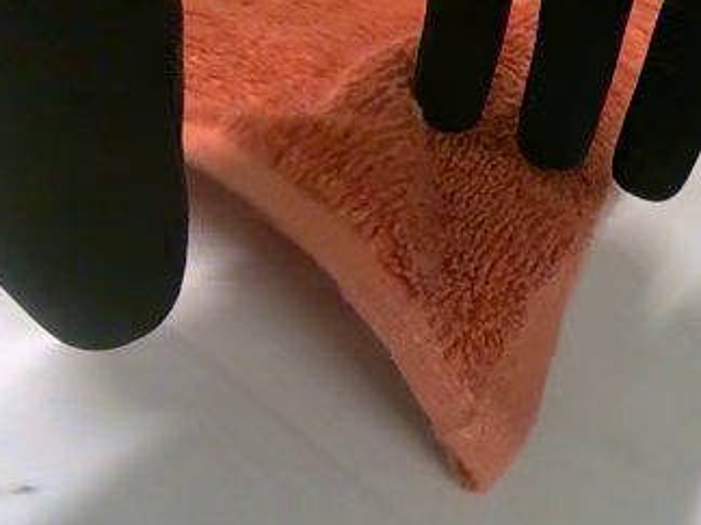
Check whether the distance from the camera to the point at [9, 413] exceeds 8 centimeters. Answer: yes
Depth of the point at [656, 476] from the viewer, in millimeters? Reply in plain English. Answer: In camera coordinates, the point at [656, 476] has a depth of 140 millimeters.
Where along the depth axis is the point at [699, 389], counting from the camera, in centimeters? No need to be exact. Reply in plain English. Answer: Measured from the camera, the point at [699, 389] is 16 centimeters away.
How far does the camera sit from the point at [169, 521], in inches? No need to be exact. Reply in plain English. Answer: Along the camera's viewing axis, the point at [169, 521] is 4 inches out.
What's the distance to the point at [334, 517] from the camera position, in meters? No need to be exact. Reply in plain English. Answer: From where the picture was taken, the point at [334, 517] is about 0.12 meters away.
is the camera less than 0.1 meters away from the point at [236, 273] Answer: no
